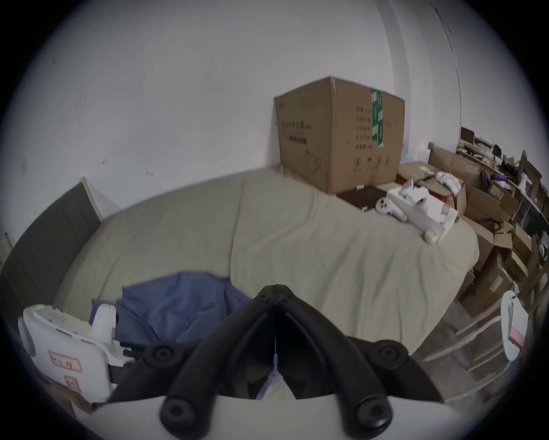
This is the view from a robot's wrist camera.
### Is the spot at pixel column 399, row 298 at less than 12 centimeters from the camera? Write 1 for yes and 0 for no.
0

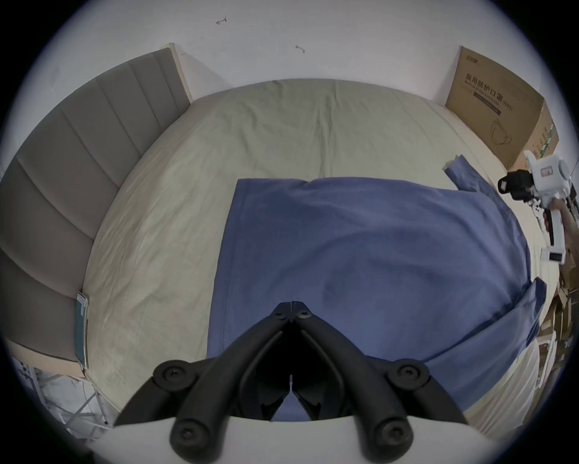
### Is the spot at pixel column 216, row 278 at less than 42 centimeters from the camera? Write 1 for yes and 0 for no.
1

